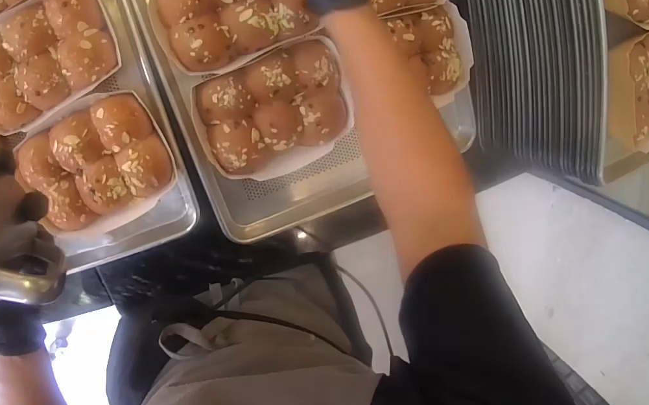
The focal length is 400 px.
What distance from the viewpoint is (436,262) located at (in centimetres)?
31.5

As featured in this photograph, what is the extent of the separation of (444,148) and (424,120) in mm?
30

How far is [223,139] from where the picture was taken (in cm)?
42.6

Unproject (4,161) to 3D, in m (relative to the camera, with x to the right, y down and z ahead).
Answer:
(-0.224, -0.028, 0.212)

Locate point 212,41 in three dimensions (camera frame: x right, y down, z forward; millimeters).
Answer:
(-113, -169, 379)

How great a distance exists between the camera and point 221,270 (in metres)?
0.534

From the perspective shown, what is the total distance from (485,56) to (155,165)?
46.4 centimetres

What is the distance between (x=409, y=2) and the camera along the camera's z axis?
1.487 feet

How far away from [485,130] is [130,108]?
48.7cm

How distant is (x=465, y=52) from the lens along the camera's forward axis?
0.496 metres

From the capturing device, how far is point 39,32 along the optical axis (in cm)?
30.3

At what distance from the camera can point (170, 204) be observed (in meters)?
0.472

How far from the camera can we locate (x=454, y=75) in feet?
1.637

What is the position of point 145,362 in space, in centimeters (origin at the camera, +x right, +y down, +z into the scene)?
(-20.4, 19.4, 40.8)

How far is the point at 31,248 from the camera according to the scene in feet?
0.702

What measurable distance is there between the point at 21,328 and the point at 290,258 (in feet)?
1.255
